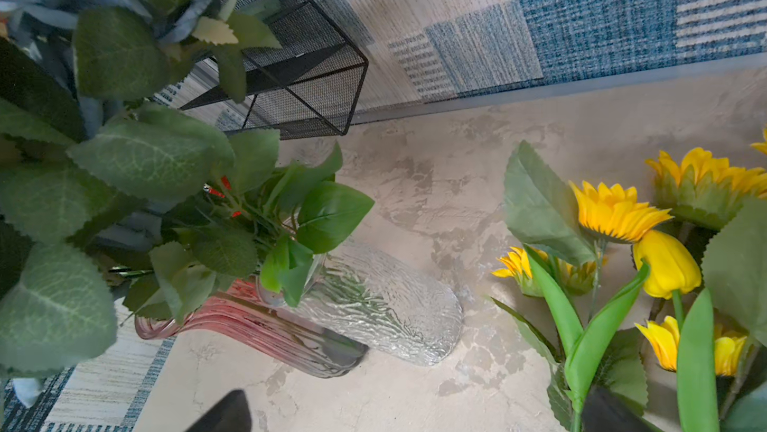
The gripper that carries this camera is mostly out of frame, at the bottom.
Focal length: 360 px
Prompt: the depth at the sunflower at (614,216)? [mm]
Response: 261 mm

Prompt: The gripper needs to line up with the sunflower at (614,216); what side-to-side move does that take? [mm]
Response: Right 143 mm

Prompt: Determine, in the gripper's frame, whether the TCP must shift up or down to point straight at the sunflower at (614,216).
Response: Down

